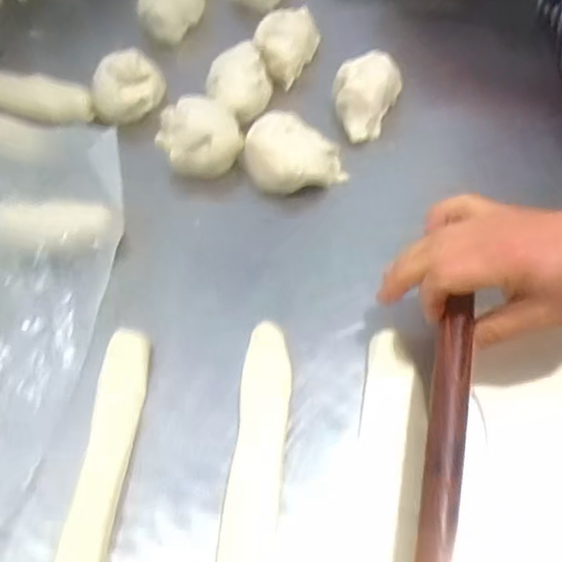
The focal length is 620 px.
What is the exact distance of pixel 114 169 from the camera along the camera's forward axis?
0.53 m

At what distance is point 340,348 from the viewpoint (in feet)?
1.54

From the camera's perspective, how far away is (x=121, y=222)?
518mm

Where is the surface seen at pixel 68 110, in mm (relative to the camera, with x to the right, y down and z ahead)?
(-209, -167, 621)

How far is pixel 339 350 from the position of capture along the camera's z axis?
1.532 ft

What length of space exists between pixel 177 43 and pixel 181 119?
19.9 centimetres

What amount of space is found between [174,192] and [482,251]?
1.000 ft

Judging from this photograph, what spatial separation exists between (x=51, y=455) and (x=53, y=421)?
2.5 cm

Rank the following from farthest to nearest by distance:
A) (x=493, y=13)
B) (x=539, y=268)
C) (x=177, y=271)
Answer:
(x=493, y=13) > (x=177, y=271) > (x=539, y=268)

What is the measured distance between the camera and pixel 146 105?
614 millimetres

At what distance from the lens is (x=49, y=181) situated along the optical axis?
547 millimetres

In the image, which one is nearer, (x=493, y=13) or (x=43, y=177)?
(x=43, y=177)

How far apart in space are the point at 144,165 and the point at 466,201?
304 millimetres

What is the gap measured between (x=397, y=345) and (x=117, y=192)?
264 mm

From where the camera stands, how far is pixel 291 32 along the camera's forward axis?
641mm

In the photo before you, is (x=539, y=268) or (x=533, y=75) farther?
(x=533, y=75)

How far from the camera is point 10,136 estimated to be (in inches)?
23.07

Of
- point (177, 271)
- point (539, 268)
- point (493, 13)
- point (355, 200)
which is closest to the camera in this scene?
point (539, 268)

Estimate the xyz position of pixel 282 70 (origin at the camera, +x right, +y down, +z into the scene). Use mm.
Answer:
(2, -217, 644)

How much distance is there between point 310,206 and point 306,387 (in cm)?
18.8

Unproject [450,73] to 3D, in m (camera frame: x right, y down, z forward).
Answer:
(0.208, -0.256, 0.760)

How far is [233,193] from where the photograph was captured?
596 millimetres

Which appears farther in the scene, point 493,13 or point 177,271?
point 493,13
